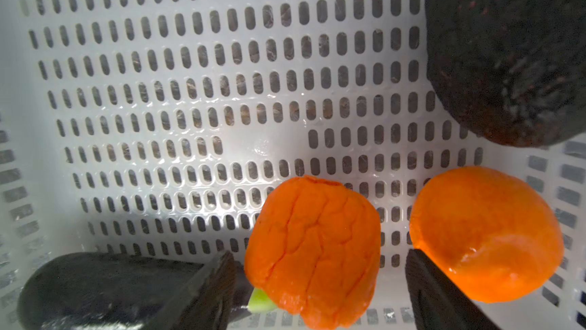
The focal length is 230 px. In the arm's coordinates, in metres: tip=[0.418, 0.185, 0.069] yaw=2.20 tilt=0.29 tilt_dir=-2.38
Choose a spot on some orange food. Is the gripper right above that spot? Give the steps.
Orange food: at (483, 225)
Spot straight below the gripper: (318, 267)
Gap right in the image ≈ 0.067 m
Gap up in the image ≈ 0.016 m
Image right, in the arm's axes = (cos(yaw), sin(yaw)) = (cos(2.20), sin(2.20)) = (-0.589, 0.808)
Image up, in the arm's axes = (-sin(yaw), cos(yaw)) = (-0.808, -0.589)
Move = gap right * image right + gap up * image up = 0.067 * (-0.589, 0.808) + 0.016 * (-0.808, -0.589) = (-0.052, 0.045) m
Goal = tip + move = (0.418, 0.185) + (-0.052, 0.045) = (0.366, 0.230) m
Distance to move = sqrt((-0.052)^2 + 0.045^2) = 0.069 m
Lined up (within 0.02 m)? 0.069 >= 0.02, so no
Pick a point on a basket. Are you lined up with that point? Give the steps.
Basket: at (207, 71)
Spot straight below the gripper: (318, 267)
Gap right in the image ≈ -0.066 m
Gap up in the image ≈ 0.078 m
Image right, in the arm's axes = (cos(yaw), sin(yaw)) = (cos(2.20), sin(2.20)) = (-0.589, 0.808)
Image up, in the arm's axes = (-sin(yaw), cos(yaw)) = (-0.808, -0.589)
Move = gap right * image right + gap up * image up = -0.066 * (-0.589, 0.808) + 0.078 * (-0.808, -0.589) = (-0.024, -0.099) m
Goal = tip + move = (0.418, 0.185) + (-0.024, -0.099) = (0.394, 0.086) m
Distance to move = sqrt((-0.024)^2 + (-0.099)^2) = 0.102 m
Lined up (within 0.02 m)? 0.102 >= 0.02, so no
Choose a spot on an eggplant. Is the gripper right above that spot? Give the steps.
Eggplant: at (91, 297)
Spot straight below the gripper: (318, 267)
Gap right in the image ≈ -0.120 m
Gap up in the image ≈ -0.033 m
Image right, in the arm's axes = (cos(yaw), sin(yaw)) = (cos(2.20), sin(2.20)) = (-0.589, 0.808)
Image up, in the arm's axes = (-sin(yaw), cos(yaw)) = (-0.808, -0.589)
Move = gap right * image right + gap up * image up = -0.120 * (-0.589, 0.808) + (-0.033) * (-0.808, -0.589) = (0.097, -0.078) m
Goal = tip + move = (0.418, 0.185) + (0.097, -0.078) = (0.515, 0.107) m
Distance to move = sqrt(0.097^2 + (-0.078)^2) = 0.124 m
Lined up (within 0.02 m)? 0.124 >= 0.02, so no
